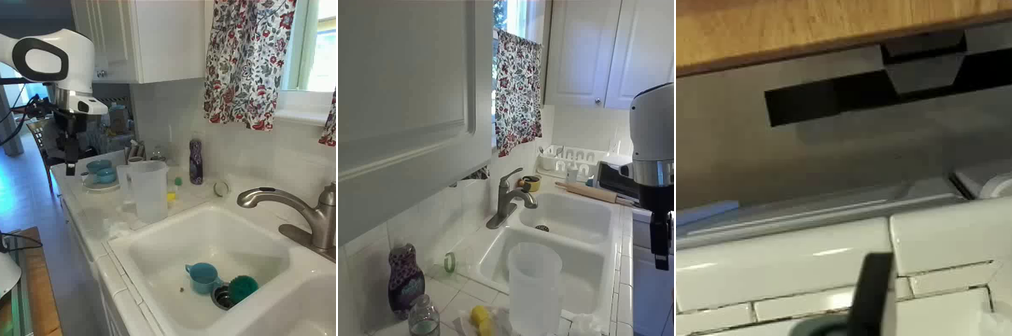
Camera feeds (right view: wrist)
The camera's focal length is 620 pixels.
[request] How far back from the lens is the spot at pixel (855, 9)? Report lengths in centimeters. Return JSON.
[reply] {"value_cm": 44.4}
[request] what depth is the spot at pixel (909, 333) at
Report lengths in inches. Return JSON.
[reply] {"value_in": 17.2}
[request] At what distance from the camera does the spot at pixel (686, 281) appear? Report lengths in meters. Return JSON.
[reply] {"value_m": 0.459}
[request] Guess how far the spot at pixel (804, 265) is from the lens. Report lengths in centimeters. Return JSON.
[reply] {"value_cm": 44.7}
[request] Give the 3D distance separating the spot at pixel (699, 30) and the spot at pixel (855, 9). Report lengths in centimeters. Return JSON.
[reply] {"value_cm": 10.9}
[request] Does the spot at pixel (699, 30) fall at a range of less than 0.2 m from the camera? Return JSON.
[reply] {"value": false}
